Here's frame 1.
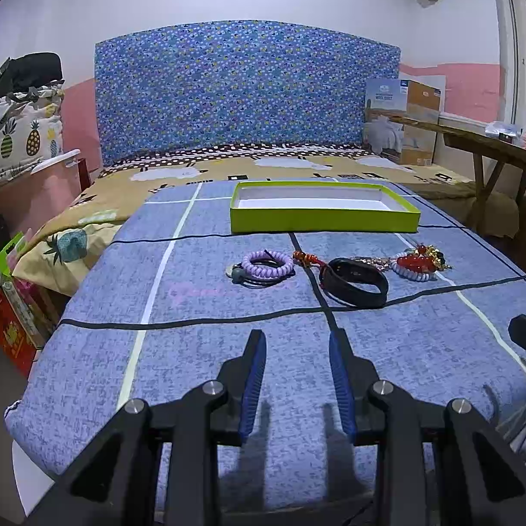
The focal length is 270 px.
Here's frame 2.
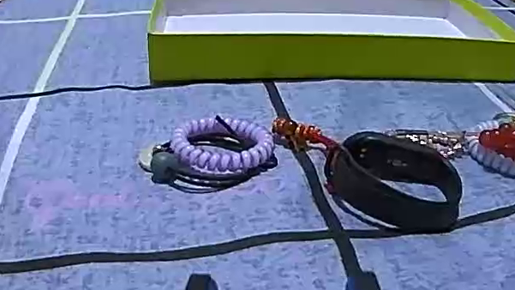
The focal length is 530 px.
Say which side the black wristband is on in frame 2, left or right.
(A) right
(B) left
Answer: (A) right
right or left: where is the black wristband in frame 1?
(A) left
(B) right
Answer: (B) right
